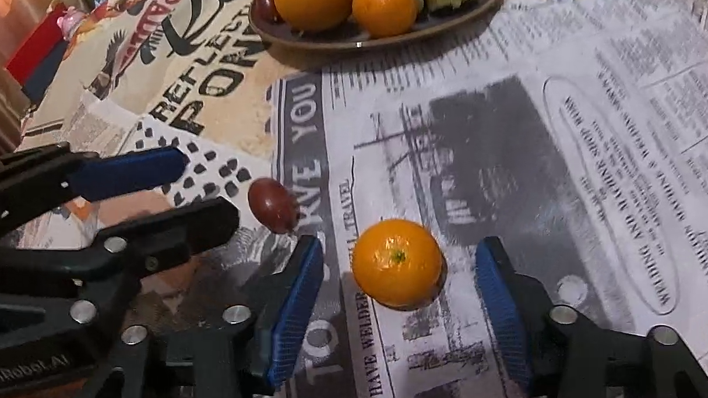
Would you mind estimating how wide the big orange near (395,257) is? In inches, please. Roughly 1.3 inches
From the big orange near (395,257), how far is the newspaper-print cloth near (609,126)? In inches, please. Roughly 5.0 inches
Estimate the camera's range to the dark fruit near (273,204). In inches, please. Roughly 6.0 inches
